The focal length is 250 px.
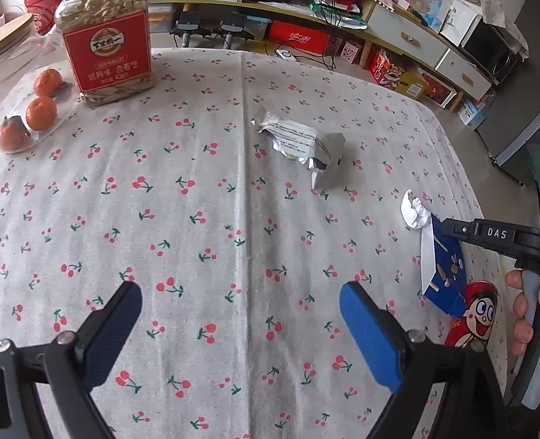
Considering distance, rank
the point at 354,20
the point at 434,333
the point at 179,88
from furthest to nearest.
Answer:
the point at 354,20 > the point at 179,88 > the point at 434,333

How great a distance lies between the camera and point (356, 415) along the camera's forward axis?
151 millimetres

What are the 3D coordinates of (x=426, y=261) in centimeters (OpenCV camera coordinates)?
(16.2, 4.3, 22.2)

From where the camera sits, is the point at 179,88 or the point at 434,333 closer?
the point at 434,333

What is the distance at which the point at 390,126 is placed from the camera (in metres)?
0.31

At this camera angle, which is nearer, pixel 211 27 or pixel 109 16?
pixel 109 16

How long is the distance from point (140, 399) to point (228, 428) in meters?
0.06

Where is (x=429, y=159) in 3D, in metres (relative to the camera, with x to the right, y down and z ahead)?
(0.236, -0.085, 0.309)

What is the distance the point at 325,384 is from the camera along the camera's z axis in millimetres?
159

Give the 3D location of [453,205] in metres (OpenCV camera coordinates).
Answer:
(0.259, -0.018, 0.284)

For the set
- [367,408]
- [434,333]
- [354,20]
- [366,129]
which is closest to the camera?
[367,408]

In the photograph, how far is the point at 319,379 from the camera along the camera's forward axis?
0.16 m

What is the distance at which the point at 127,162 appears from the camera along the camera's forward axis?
0.620ft

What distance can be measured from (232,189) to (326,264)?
0.10 metres

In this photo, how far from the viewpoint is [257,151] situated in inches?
8.95

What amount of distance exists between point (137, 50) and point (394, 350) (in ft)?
0.94

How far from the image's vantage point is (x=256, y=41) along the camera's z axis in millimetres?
922

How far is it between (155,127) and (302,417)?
27.9 cm

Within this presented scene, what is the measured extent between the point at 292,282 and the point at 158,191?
0.13 metres

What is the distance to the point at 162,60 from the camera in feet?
0.84

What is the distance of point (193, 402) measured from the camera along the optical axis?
12.9cm

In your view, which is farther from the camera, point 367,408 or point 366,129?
point 366,129

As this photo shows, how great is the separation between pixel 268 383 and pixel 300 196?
154 mm
